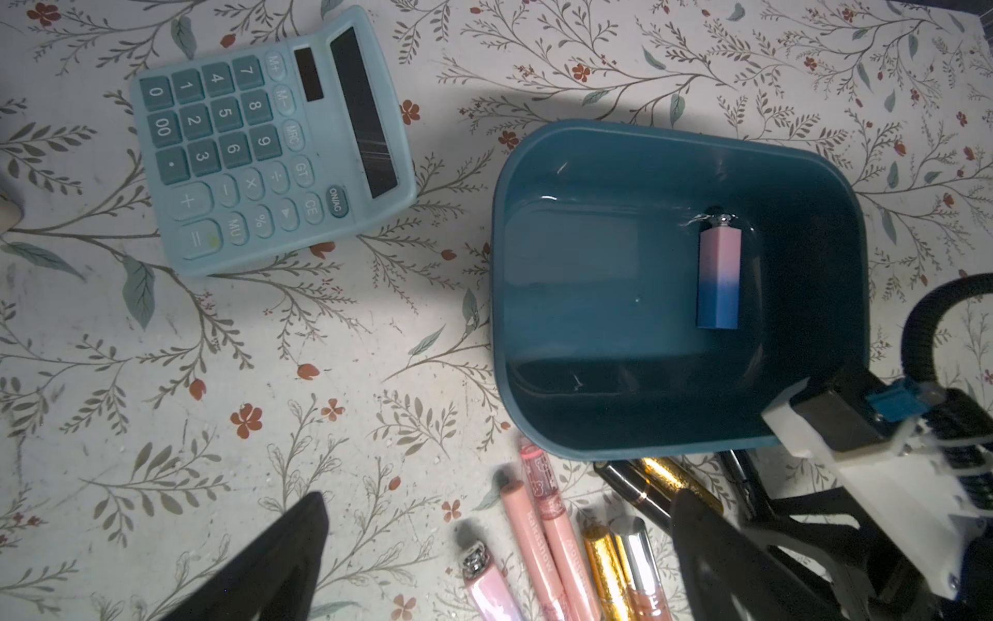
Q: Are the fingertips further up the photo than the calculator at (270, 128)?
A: no
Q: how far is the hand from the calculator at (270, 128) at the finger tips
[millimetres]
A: 226 millimetres
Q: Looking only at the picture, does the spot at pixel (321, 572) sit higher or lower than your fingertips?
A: lower
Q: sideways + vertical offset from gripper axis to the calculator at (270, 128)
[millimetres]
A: left 131 millimetres and up 85 millimetres
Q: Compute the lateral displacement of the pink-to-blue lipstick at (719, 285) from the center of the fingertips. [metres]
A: right 0.162 metres
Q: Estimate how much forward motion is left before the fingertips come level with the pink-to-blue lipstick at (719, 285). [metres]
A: 0.171 metres
